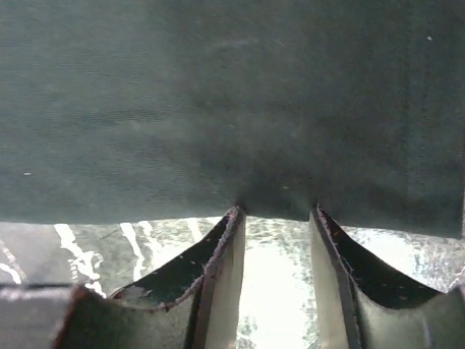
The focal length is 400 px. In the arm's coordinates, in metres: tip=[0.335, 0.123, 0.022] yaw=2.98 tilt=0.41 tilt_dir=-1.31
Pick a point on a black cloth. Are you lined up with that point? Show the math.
Black cloth: pixel (278, 66)
Spot straight below the gripper: (281, 199)
Offset right in the picture ~ -0.001 m
Offset up in the picture ~ 0.054 m
Picture right, in the arm's axes = (cos(yaw), sin(yaw)) = (cos(2.98), sin(2.98)) = (-0.987, 0.161)
Picture up, in the arm's axes = (-sin(yaw), cos(yaw)) = (-0.161, -0.987)
Move = offset right * picture right + offset up * picture up = -0.001 * (-0.987, 0.161) + 0.054 * (-0.161, -0.987) = (-0.008, -0.053) m
Target = tip + move = (0.335, 0.123) + (-0.008, -0.053) = (0.327, 0.070) m
Length of the move = sqrt((-0.008)**2 + (-0.053)**2) = 0.054 m
Lined up (within 0.02 m)? 0.054 >= 0.02, so no
